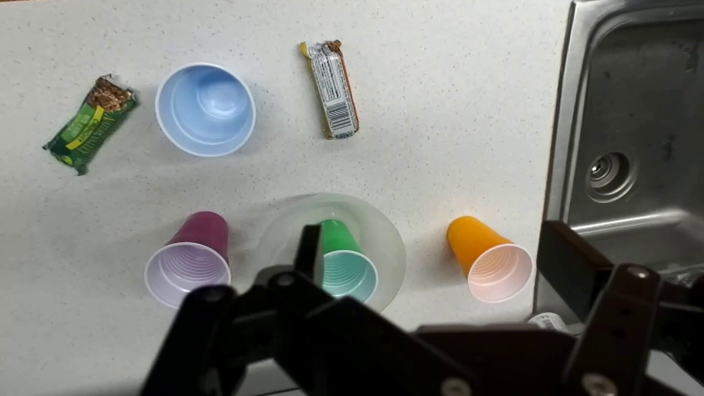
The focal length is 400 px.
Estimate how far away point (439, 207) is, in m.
0.608
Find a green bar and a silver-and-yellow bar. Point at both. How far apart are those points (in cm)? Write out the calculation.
Green bar: at (91, 124), depth ≈ 47.2 cm
Silver-and-yellow bar: at (333, 91), depth ≈ 48.9 cm
Difference across the image ≈ 28.5 cm
Depth difference = 48.9 - 47.2 = 1.7 cm
Distance = √(difference across the image² + depth difference²) = √(28.5² + 1.7²) = 28.6 cm
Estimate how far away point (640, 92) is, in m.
0.705
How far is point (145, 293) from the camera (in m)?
0.589
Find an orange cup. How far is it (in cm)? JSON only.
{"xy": [473, 241], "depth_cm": 55.2}
